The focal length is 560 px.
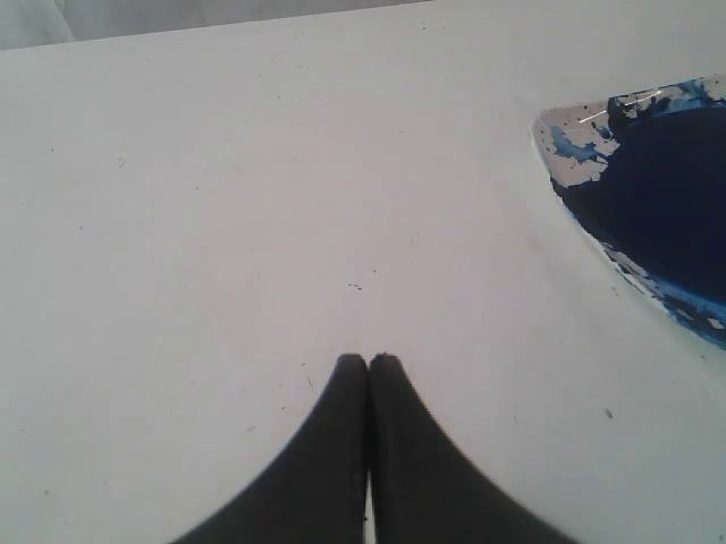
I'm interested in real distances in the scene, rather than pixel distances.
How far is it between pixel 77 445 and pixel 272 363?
97 mm

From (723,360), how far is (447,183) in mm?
194

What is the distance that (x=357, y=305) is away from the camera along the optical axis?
0.313 metres

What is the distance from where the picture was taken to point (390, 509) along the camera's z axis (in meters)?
0.068

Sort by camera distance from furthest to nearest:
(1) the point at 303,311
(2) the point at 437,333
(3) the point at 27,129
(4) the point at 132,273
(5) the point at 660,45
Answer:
(3) the point at 27,129 > (5) the point at 660,45 > (4) the point at 132,273 > (1) the point at 303,311 > (2) the point at 437,333

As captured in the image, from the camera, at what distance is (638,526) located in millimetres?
212

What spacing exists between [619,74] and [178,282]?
0.388 meters

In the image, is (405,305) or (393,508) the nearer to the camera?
(393,508)

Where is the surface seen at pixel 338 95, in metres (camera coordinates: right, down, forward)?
(-0.021, -0.138, 0.509)

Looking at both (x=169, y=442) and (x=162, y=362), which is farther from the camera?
(x=162, y=362)

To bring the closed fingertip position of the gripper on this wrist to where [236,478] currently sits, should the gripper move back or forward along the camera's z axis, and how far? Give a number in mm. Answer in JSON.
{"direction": "forward", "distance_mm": 127}

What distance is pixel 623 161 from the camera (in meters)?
0.370

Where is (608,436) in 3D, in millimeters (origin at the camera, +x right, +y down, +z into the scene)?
(105, 81, 239)

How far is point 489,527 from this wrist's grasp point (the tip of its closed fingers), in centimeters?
5.9

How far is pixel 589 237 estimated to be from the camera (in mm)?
305

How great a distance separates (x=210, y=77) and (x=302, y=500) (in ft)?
1.885

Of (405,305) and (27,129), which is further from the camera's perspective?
(27,129)

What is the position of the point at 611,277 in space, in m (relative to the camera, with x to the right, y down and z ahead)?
(0.137, 0.016, 0.307)

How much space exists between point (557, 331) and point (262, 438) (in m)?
0.154

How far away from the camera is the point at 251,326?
311mm

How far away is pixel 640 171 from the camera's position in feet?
1.184

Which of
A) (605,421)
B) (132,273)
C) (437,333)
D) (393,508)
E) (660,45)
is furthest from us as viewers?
(660,45)

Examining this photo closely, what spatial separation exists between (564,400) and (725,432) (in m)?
0.064

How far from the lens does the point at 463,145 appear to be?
42.1 centimetres

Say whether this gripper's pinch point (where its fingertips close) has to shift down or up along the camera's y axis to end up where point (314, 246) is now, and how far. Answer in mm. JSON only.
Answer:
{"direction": "up", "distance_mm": 32}

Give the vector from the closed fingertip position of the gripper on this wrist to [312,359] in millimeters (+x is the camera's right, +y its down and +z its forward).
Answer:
(-27, 26, 169)

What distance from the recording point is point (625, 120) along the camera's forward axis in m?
0.398
